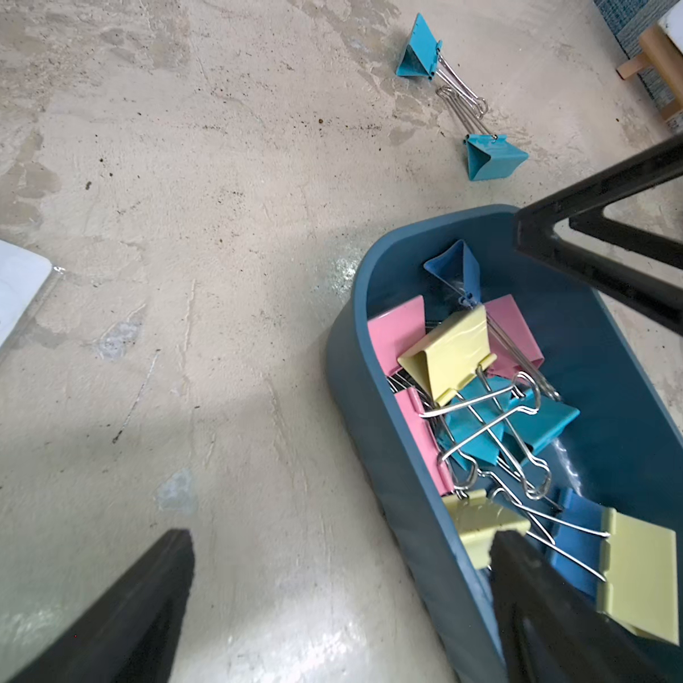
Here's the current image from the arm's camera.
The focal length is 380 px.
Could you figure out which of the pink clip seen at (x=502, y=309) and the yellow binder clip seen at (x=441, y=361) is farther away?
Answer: Looks like the pink clip.
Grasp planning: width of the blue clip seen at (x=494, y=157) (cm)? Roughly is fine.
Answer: Just about 4 cm.
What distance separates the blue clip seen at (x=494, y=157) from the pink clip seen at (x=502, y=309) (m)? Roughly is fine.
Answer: It's about 0.13 m.
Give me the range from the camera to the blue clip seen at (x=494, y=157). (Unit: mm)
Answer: Roughly 304 mm from the viewpoint.
